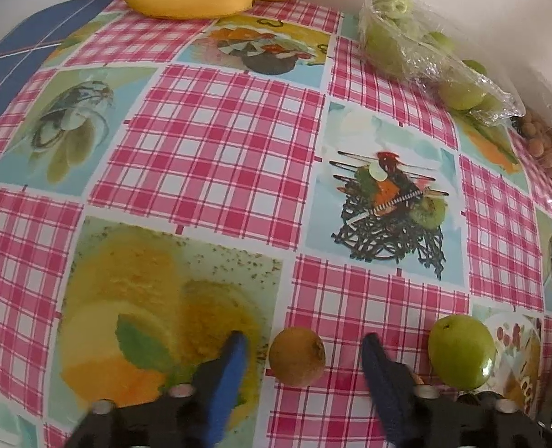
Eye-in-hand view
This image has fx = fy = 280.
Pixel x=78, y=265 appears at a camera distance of 12 cm.
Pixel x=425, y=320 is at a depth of 14 cm.
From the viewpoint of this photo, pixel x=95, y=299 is 12 cm away.
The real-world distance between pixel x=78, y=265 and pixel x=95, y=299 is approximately 2 cm.
